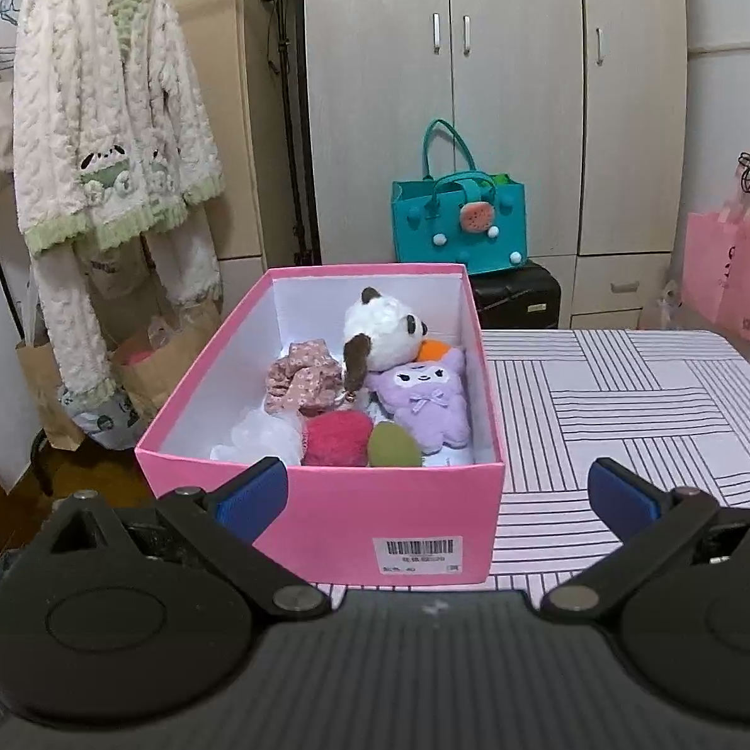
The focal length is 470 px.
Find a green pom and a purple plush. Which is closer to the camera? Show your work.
Green pom: at (394, 446), depth ~ 33.0 cm
Purple plush: at (429, 402), depth ~ 37.7 cm
Comparison: 33.0 < 37.7
Closer to the camera: green pom
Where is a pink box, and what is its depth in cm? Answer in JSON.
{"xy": [328, 518], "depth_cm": 22.9}
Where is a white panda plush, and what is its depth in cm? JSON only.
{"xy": [381, 329], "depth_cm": 39.7}
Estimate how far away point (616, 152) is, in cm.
110.5
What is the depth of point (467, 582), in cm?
26.5
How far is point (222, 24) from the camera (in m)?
0.872
